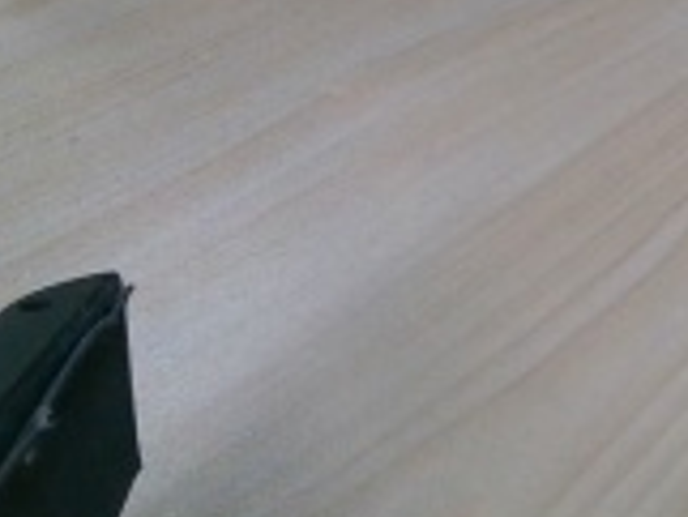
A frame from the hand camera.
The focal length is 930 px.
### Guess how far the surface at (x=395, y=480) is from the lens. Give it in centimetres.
The surface at (x=395, y=480) is at a depth of 14.9 centimetres.

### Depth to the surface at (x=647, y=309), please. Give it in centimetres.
The z-distance from the camera to the surface at (x=647, y=309) is 17.8 centimetres.

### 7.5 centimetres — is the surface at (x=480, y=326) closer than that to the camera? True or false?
false

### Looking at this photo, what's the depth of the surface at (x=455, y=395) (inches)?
The surface at (x=455, y=395) sits 6.3 inches from the camera.

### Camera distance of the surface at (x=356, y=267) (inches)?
The surface at (x=356, y=267) sits 6.6 inches from the camera.

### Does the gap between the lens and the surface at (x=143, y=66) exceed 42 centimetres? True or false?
false

